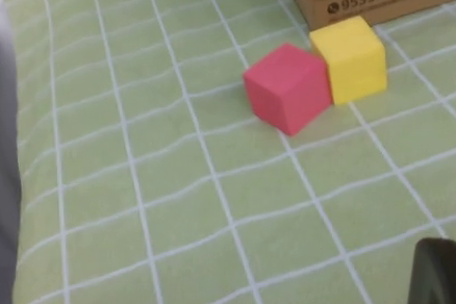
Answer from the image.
the yellow cube_width: 35 millimetres
physical length of the yellow cube: 49 millimetres
range to the yellow cube: 382 millimetres
